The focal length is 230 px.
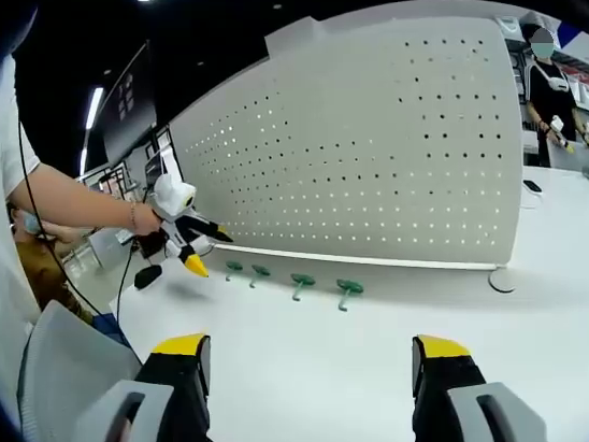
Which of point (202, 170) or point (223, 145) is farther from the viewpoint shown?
point (202, 170)

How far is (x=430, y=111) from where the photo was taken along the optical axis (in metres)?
0.226

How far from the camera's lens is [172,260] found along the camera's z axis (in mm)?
621

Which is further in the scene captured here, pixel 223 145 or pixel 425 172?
pixel 223 145

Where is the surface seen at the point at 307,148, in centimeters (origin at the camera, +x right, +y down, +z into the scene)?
(2.0, -11.4, 34.5)

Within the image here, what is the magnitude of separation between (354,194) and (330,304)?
170 mm

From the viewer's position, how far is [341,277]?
362 millimetres

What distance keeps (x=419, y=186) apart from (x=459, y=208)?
6.7cm

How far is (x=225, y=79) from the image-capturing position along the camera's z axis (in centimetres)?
356.0

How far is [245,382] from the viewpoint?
0.215 m

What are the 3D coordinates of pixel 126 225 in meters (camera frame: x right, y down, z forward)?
(-0.336, 0.004, 0.363)

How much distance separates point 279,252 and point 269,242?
32 mm

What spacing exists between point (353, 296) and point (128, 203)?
1.472 feet

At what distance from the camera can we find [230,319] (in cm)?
33.0

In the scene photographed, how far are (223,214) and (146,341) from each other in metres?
0.342

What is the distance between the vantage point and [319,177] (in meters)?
0.358

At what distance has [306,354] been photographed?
0.239 meters

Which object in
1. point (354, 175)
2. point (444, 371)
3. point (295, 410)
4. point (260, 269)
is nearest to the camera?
point (444, 371)

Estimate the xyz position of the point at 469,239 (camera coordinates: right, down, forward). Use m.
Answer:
(0.257, 0.024, 0.262)

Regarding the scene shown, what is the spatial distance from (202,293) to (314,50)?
0.478m

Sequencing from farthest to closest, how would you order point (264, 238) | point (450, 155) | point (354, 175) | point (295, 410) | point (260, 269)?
point (264, 238) → point (260, 269) → point (354, 175) → point (450, 155) → point (295, 410)

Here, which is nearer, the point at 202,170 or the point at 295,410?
the point at 295,410

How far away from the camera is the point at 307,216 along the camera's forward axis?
0.405 metres
